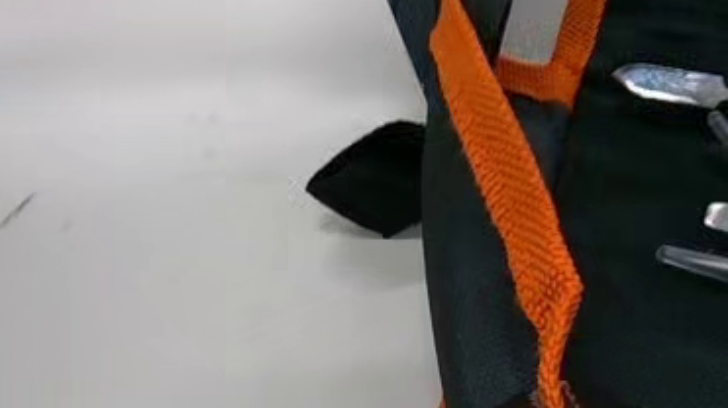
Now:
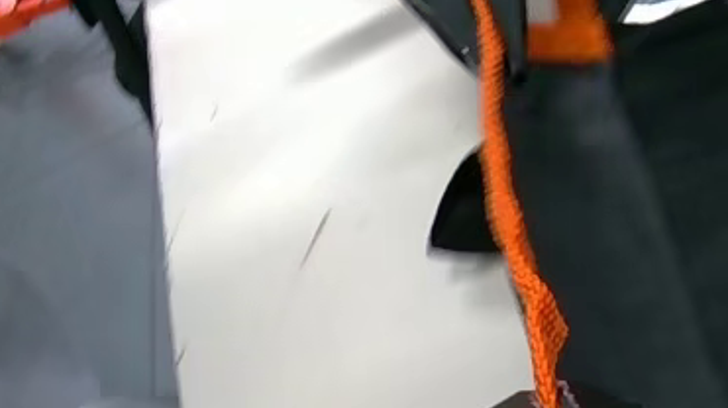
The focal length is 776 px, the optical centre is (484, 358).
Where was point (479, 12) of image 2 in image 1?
moved
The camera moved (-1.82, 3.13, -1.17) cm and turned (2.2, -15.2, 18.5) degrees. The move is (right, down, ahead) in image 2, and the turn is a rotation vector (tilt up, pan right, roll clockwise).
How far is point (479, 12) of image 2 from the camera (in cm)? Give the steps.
Same point in image 1: it moved, so can't triangulate
Depth ~ 15.4 cm
